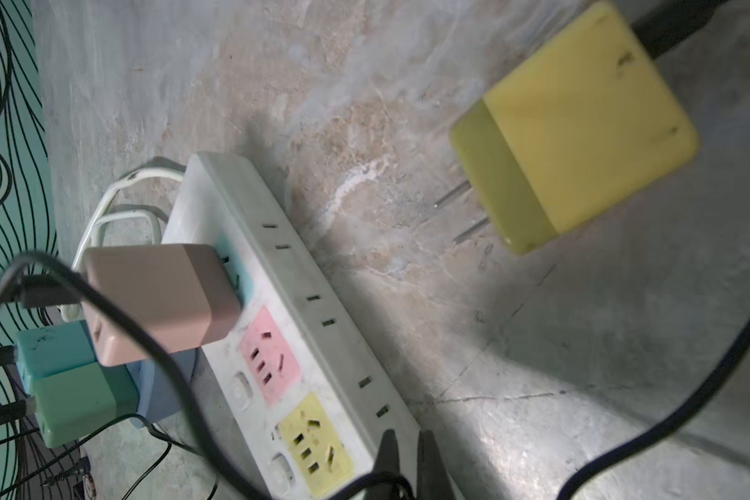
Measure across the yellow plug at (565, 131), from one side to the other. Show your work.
Real span ≈ 3.9 cm
Opposite edges: (522, 63), (612, 205)
Span in pixels = √((612 - 522)² + (205 - 63)²) = 168 px
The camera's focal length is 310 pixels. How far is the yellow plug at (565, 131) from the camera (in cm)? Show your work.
Distance from the camera = focal length · real span / span in pixels = 310 · 3.9 / 168 = 7.2 cm
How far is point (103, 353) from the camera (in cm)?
11.4
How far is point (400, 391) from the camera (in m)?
0.139
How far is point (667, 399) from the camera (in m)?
0.090
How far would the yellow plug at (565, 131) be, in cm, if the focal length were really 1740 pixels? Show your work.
Distance from the camera = focal length · real span / span in pixels = 1740 · 3.9 / 168 = 40.4 cm
